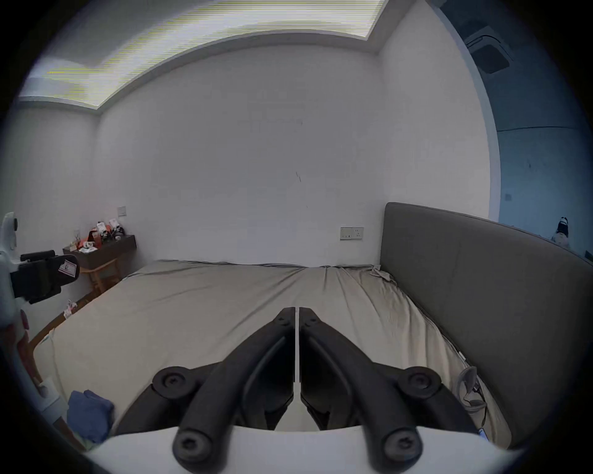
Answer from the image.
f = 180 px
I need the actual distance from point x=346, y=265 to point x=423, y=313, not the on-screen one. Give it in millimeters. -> That's roughly 709 mm.
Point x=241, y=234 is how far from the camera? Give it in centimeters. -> Point x=241, y=234 sits about 126.9 cm away.
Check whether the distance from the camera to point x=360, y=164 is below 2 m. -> yes
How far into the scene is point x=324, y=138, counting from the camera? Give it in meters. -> The depth is 1.091 m.
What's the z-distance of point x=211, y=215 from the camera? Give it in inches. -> 48.4 in.
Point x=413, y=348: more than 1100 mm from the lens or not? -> no
